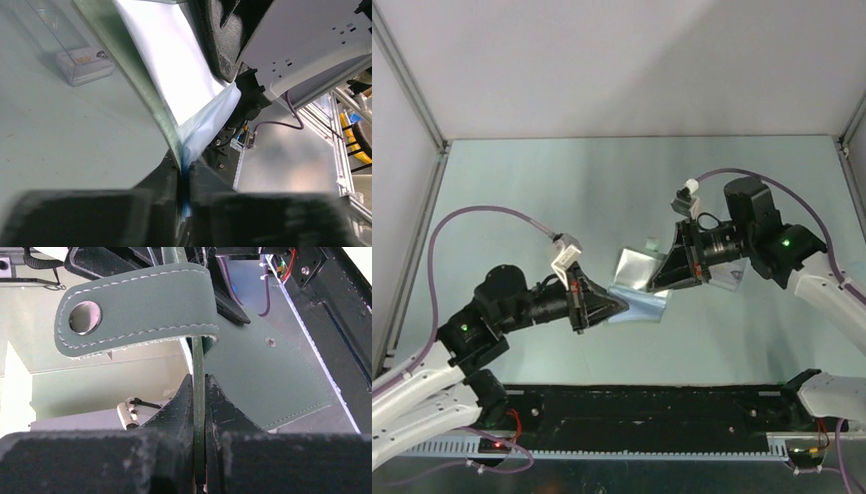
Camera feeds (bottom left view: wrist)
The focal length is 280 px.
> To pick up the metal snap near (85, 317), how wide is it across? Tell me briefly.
From the image, the width of the metal snap near (85, 317) is estimated at 11 mm.
